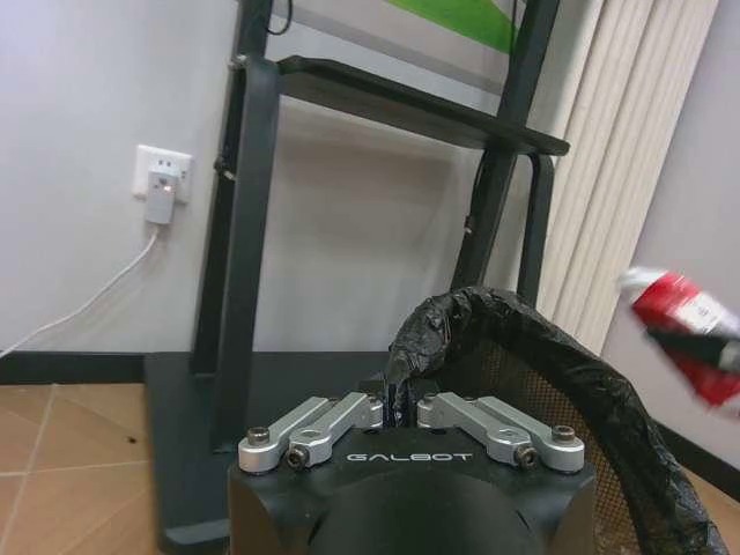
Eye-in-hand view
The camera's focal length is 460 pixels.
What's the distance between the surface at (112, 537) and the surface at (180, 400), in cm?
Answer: Just about 19.2 cm.
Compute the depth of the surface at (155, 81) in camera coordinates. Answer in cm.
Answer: That's 72.4 cm.
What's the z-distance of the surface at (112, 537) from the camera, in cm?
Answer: I'd estimate 53.5 cm.
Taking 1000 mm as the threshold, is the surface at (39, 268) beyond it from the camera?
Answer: Nope
